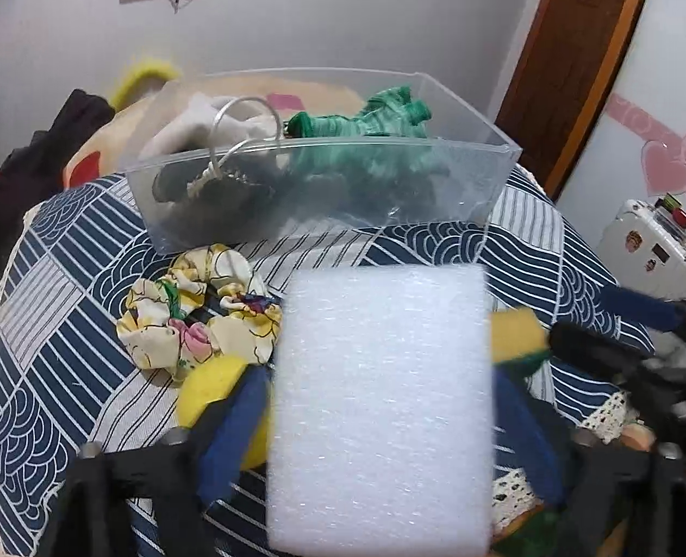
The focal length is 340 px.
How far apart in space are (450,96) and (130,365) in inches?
12.47

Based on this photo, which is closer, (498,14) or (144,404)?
(144,404)

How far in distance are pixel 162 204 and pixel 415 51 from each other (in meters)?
1.882

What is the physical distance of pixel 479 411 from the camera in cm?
9.4

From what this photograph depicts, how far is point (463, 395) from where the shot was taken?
0.097 meters

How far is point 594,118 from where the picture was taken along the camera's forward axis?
35.34 inches

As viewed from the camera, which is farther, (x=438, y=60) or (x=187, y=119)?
(x=438, y=60)

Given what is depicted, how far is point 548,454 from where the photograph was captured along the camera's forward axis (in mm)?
61

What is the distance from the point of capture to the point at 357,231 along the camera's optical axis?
0.758ft

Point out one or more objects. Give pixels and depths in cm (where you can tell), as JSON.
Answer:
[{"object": "metal ring", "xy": [241, 120]}, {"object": "blue patterned tablecloth", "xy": [52, 321]}, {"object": "white foam block", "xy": [382, 413], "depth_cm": 9.8}, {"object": "clear plastic bin", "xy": [319, 185]}, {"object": "yellow sponge", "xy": [216, 386], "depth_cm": 12.1}, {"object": "floral scrunchie", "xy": [200, 310], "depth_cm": 17.8}]

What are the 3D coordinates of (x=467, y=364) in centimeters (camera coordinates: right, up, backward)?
(4.1, -2.9, -10.3)

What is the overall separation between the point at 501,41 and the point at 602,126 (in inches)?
47.58

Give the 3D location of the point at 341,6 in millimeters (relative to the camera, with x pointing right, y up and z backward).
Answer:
(-49, 1281, -1197)

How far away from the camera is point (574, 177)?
3.545ft

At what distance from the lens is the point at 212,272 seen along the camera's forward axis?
0.592ft

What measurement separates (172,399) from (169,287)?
0.195 ft

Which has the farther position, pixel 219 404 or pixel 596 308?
pixel 596 308

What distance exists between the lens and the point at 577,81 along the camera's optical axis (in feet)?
4.398
